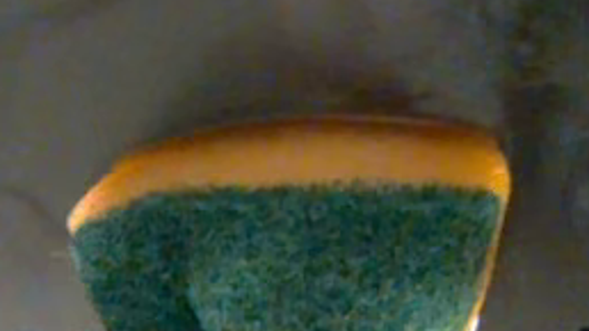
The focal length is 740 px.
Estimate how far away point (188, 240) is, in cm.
9.8
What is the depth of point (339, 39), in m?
0.109
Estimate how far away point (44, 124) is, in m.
0.114
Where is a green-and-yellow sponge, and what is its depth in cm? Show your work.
Position in the image: (293, 295)
Endpoints: (101, 318), (478, 318)
Apparent size = 478 - 101 = 377 px
Real size ≈ 5.2 cm
Depth = focal length * real size / apparent size = 740 * 5.2 / 377 = 10.2 cm
